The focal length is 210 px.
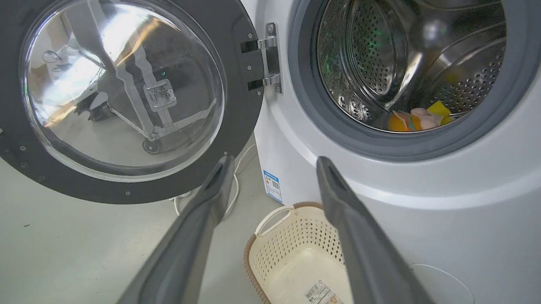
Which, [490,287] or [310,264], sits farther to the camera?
[310,264]

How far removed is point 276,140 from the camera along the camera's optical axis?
543 mm

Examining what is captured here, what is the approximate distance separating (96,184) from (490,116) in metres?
0.605

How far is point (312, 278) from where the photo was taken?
510mm

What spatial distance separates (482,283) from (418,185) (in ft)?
0.618

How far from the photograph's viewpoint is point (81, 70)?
29.4 centimetres

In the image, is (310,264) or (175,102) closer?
(175,102)

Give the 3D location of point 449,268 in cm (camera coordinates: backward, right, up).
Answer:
(-34.4, 31.5, -20.6)

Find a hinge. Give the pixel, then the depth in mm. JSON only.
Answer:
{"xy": [270, 59], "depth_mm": 428}

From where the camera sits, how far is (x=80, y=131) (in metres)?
0.321

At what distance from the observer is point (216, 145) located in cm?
44.0

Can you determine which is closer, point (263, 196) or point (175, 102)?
point (175, 102)

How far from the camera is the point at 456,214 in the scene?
297mm

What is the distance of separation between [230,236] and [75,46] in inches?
22.81

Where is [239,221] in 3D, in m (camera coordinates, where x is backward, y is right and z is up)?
(-0.692, -0.100, -0.236)

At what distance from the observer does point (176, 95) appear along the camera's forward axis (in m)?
0.365

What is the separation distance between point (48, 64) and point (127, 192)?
0.245 meters

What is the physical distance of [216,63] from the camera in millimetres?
369
